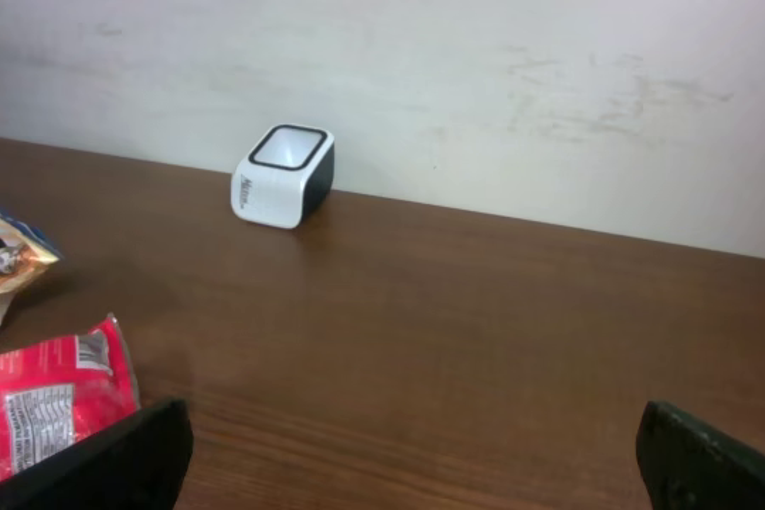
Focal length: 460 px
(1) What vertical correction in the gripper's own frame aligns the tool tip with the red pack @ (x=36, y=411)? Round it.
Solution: Down: 0.11 m.
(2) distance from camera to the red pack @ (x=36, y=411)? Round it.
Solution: 0.24 m.
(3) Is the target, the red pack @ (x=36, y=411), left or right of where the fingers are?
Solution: Left!
